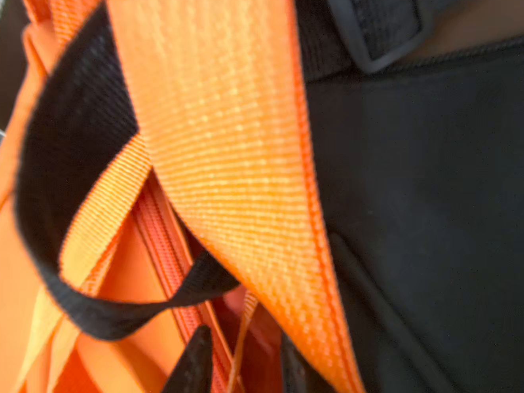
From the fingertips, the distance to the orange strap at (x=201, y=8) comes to 9.4 cm.
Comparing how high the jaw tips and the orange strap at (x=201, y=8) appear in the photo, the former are lower.
